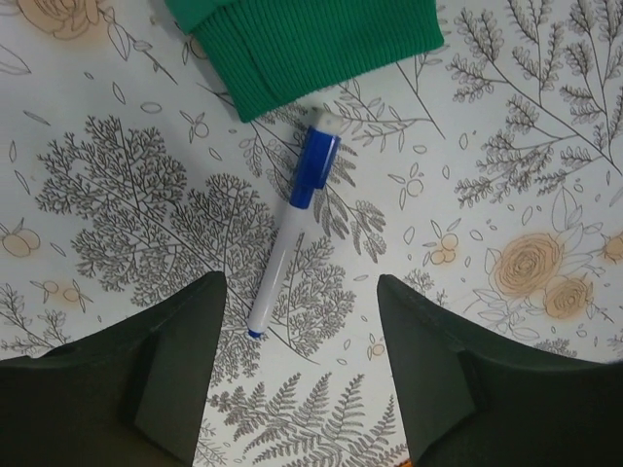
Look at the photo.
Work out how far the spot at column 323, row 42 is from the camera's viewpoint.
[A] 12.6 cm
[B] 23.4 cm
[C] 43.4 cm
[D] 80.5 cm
A
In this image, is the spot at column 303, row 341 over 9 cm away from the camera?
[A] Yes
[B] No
A
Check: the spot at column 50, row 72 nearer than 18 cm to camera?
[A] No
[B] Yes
B
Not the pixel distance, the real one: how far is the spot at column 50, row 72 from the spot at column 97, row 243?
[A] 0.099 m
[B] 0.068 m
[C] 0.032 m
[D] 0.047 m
B
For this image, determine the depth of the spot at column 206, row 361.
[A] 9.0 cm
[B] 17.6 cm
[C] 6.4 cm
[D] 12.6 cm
D
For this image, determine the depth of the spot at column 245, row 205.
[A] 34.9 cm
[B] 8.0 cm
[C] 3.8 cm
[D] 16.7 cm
D
